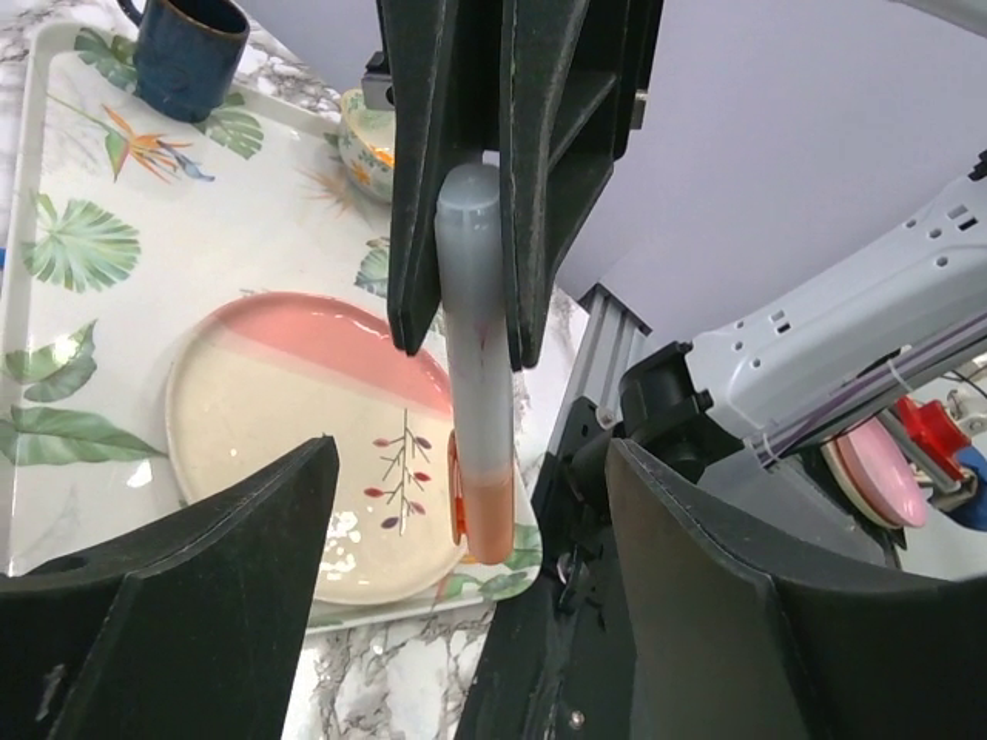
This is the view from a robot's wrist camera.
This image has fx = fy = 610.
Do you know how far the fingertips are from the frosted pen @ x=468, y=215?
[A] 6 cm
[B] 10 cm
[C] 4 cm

A

